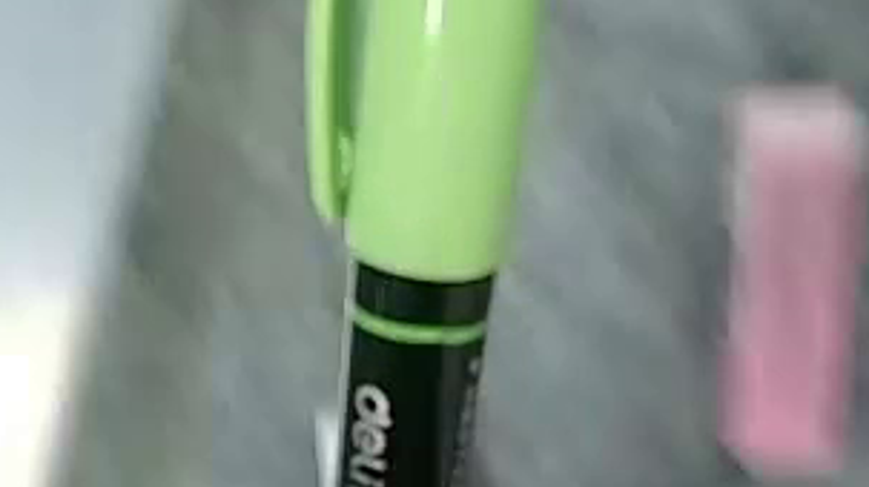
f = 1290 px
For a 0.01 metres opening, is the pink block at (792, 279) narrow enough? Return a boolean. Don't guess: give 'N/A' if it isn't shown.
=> false
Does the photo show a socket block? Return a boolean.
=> false
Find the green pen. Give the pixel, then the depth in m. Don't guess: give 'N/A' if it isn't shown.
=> (428, 27), 0.100 metres
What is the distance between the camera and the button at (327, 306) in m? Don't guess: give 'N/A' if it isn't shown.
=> N/A
